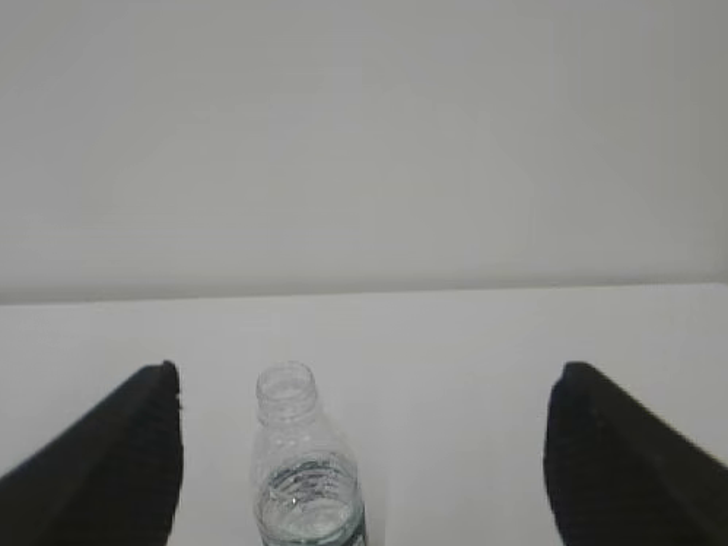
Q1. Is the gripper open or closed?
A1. The gripper is open, with its two dark fingers spread apart.

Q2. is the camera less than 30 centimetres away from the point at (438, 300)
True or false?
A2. False

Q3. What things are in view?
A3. A clear bottle partly filled with clear liquid, a white surface, a plain pale wall and two dark gripper fingers are in view.

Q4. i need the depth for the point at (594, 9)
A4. Around 53.6 centimetres

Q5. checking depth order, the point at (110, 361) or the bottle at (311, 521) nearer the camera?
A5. The bottle at (311, 521)

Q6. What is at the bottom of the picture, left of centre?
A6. It is a clear, uncapped bottle with some clear liquid in it.

